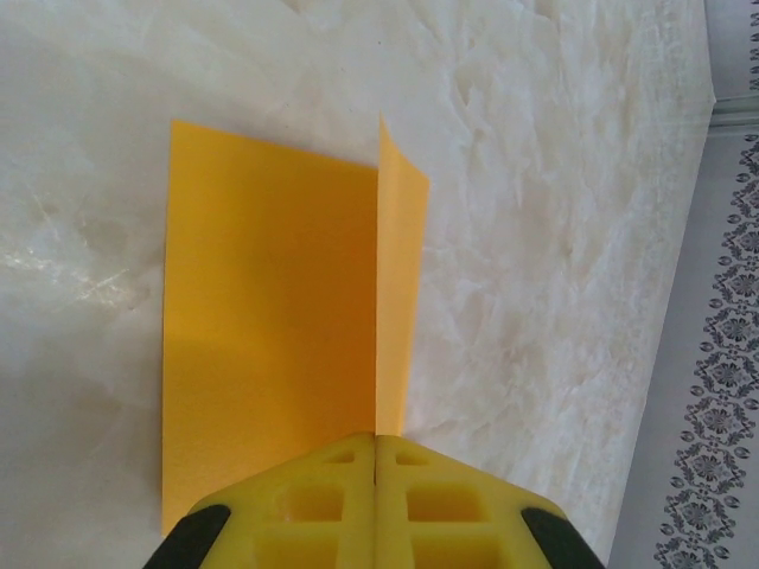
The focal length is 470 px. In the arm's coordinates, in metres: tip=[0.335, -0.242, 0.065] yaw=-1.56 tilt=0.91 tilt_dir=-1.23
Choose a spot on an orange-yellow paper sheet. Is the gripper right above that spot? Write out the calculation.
Orange-yellow paper sheet: pixel (275, 317)
Spot straight below the gripper: (233, 392)
Offset right in the picture ≈ 0.014 m
Offset up in the picture ≈ 0.019 m
Picture right, in the arm's axes = (cos(yaw), sin(yaw)) = (cos(-1.56), sin(-1.56)) = (0.011, -1.000)
Picture up, in the arm's axes = (-sin(yaw), cos(yaw)) = (1.000, 0.011)
Move = offset right × picture right + offset up × picture up = 0.014 × (0.011, -1.000) + 0.019 × (1.000, 0.011) = (0.019, -0.014) m
Target = tip + move = (0.335, -0.242) + (0.019, -0.014) = (0.354, -0.256) m
Length of the move = √(0.019² + (-0.014)²) = 0.024 m
Lined up (within 0.02 m)? 0.024 ≥ 0.02, so no
